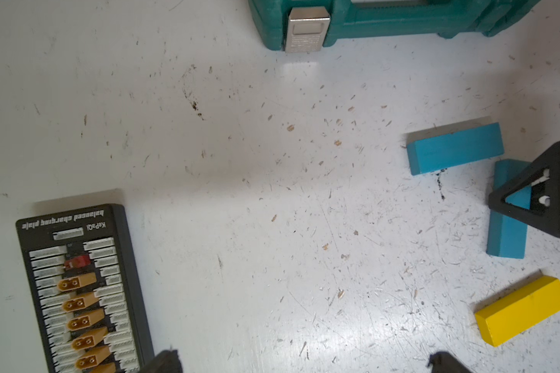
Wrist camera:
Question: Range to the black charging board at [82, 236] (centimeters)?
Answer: 20

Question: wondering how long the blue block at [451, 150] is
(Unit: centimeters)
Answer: 9

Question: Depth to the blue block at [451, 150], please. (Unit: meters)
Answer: 0.24

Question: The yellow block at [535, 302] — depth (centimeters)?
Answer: 26

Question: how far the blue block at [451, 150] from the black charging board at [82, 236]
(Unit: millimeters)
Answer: 319

